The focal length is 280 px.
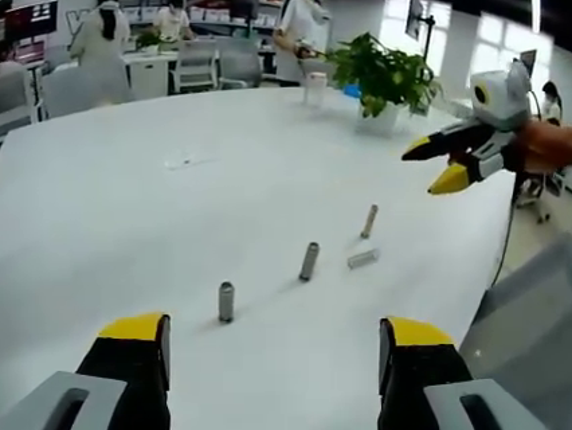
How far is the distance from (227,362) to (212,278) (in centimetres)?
11.4

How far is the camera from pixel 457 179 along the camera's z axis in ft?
0.868

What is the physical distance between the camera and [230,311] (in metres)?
0.282

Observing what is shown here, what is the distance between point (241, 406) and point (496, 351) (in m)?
0.327

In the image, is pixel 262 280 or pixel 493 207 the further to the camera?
pixel 493 207

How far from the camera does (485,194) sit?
0.660 meters

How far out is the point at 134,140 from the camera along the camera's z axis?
2.094 ft

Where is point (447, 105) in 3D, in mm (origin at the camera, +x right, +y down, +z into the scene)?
(3018, -1954, 4363)

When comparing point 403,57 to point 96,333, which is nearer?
point 96,333

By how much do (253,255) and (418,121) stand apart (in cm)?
123.0

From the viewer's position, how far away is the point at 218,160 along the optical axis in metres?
0.597

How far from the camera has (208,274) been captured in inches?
13.50

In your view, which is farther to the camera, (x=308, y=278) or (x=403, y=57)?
(x=403, y=57)

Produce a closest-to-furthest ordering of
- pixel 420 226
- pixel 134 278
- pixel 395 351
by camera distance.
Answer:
1. pixel 395 351
2. pixel 134 278
3. pixel 420 226

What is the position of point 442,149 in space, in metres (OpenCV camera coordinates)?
(0.212, -0.083, 0.335)

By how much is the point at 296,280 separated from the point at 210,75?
303.2 centimetres

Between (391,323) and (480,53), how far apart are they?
603.0 centimetres

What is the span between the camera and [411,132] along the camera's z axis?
1.042 metres

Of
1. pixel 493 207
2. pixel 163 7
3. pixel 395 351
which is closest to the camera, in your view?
pixel 395 351

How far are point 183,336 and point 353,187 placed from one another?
44.3 cm

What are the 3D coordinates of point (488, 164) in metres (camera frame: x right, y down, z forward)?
(0.227, -0.051, 0.257)

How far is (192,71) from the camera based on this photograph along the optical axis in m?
2.675

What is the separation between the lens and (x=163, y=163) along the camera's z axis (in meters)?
0.558
